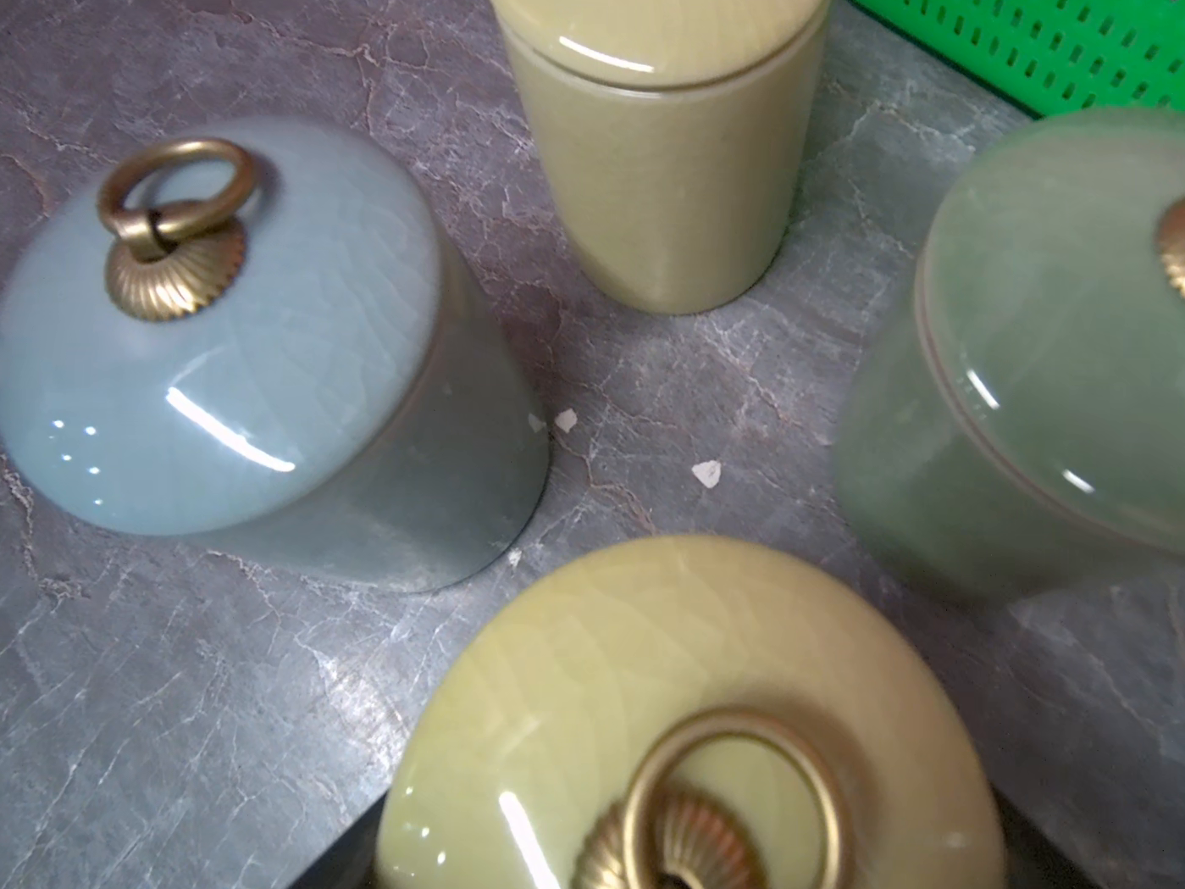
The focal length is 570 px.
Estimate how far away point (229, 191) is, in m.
0.09
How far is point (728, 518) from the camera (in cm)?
17.4
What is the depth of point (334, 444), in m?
0.09
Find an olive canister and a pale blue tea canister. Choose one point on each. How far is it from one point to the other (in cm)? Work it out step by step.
Olive canister: pixel (1143, 383), depth ≈ 8.3 cm
Pale blue tea canister: pixel (257, 383), depth ≈ 9.1 cm
Offset in the image plane ≈ 13.5 cm
Depth offset = 9.1 - 8.3 = 0.8 cm
Straight-line distance = sqrt(offset in the image plane^2 + depth offset^2) = sqrt(13.5^2 + 0.8^2) = 13.5 cm
